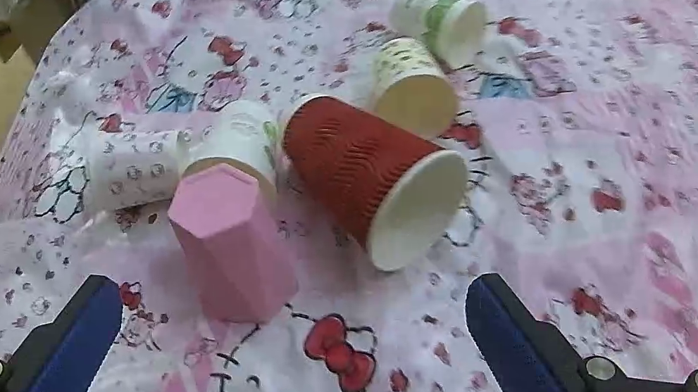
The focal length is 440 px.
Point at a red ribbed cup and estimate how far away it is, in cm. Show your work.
Position in the image: (347, 154)
Endpoints: (317, 199), (377, 117)
Span in pixels = √((377 - 317)² + (199 - 117)²) = 102 px
Physical span ≈ 6.8 cm
Distance = focal length · physical span / span in pixels = 440 · 6.8 / 102 = 29.3 cm
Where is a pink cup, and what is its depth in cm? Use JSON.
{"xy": [238, 259], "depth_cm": 22.9}
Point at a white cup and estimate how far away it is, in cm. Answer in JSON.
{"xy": [449, 24], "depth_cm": 37.1}
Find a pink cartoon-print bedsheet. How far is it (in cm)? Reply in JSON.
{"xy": [618, 182], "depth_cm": 27.1}
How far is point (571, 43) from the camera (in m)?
0.379
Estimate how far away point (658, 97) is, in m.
0.305
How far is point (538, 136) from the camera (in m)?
0.325
